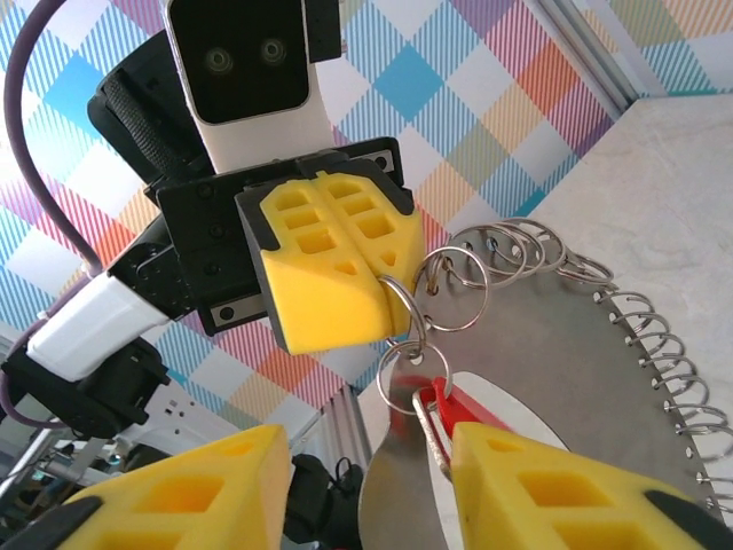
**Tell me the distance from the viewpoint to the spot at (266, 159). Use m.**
roughly 0.172 m

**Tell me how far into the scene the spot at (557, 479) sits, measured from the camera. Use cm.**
roughly 7.1 cm

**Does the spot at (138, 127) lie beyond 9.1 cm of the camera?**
yes

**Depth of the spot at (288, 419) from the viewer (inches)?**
roughly 35.6 in

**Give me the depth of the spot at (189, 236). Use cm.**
roughly 16.6 cm

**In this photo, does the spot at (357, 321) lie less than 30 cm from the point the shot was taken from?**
yes

